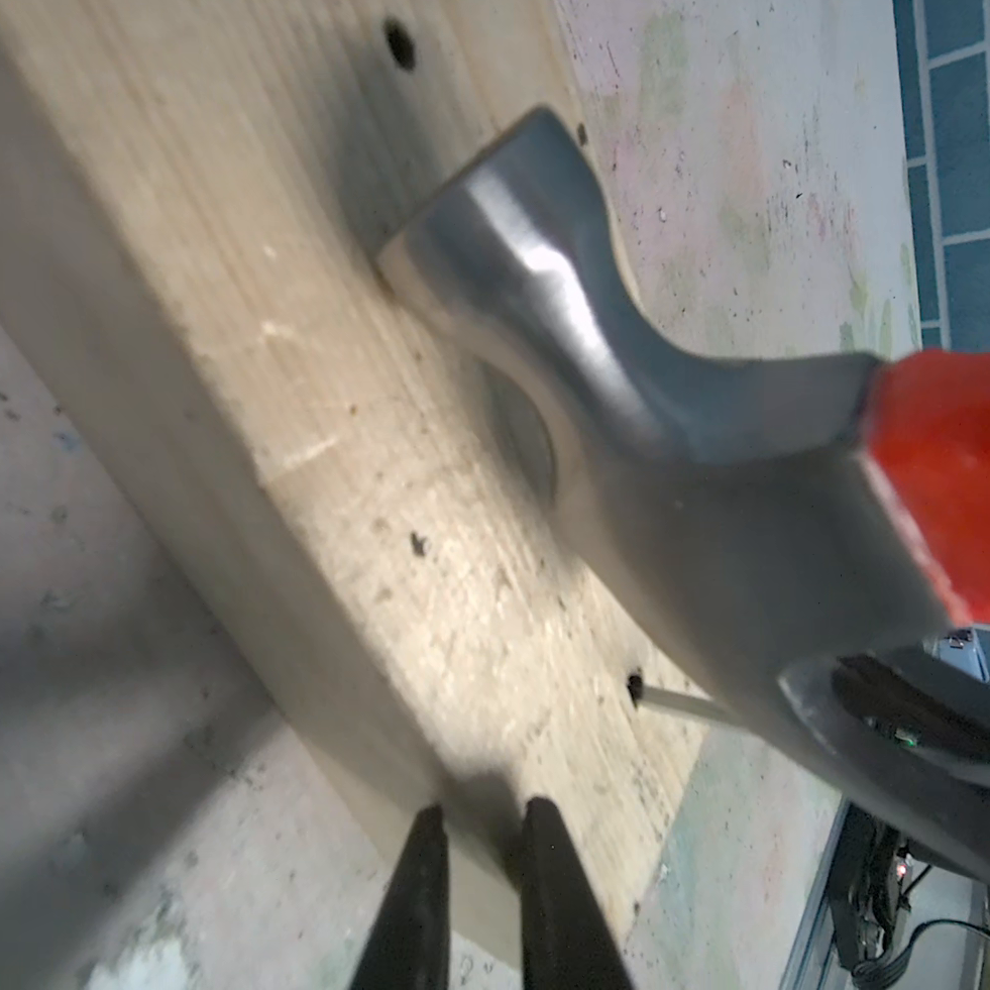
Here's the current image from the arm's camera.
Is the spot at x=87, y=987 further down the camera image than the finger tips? yes
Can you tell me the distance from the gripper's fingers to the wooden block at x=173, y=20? about 3.8 in
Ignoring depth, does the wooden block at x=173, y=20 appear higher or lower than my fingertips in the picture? higher
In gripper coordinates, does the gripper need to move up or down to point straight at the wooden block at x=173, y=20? up
